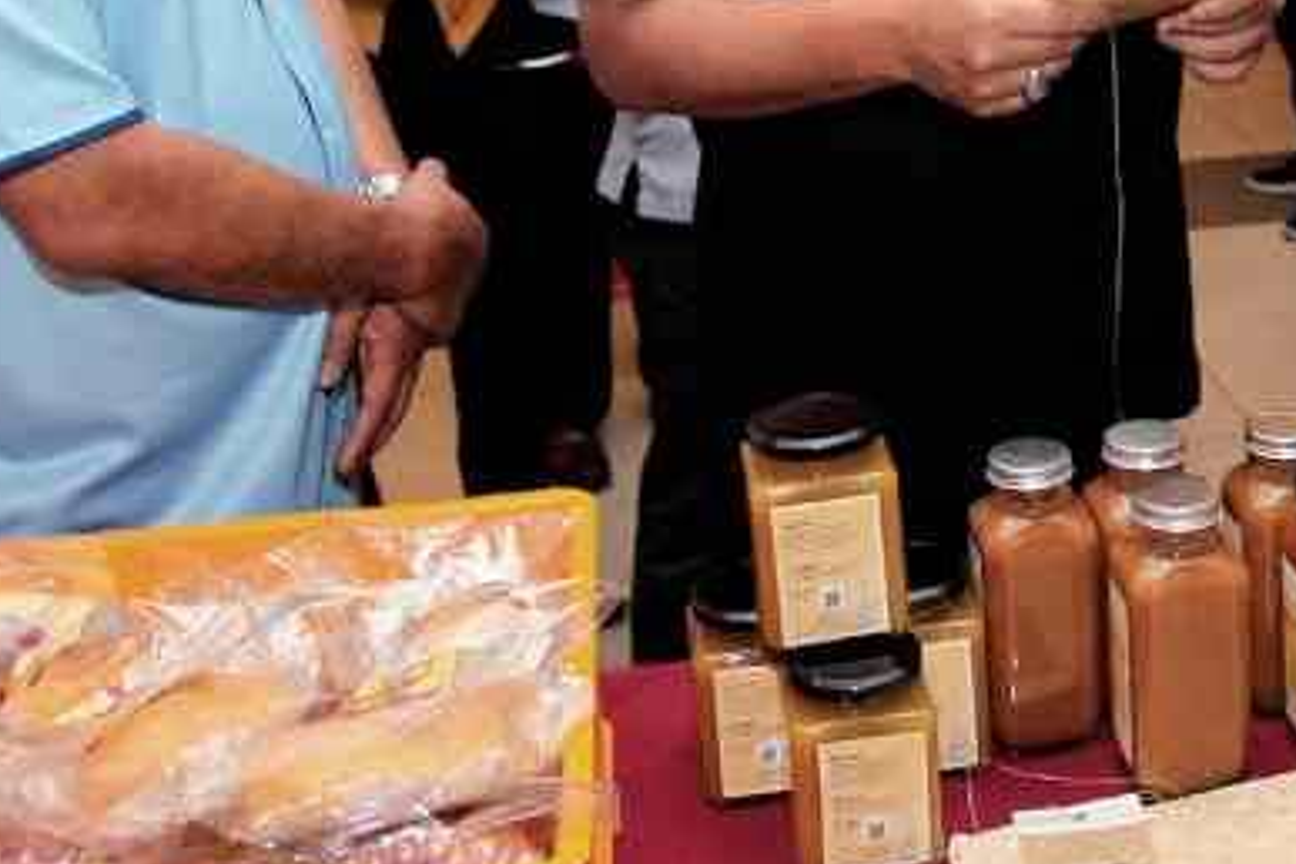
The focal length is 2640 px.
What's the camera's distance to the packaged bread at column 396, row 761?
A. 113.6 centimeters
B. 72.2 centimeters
A
